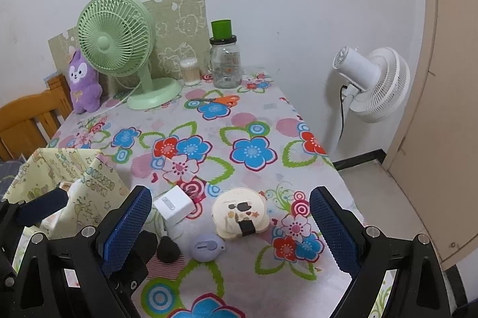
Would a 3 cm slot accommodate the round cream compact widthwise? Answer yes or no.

No.

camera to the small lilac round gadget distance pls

21.8 cm.

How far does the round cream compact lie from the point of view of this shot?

25.9 cm.

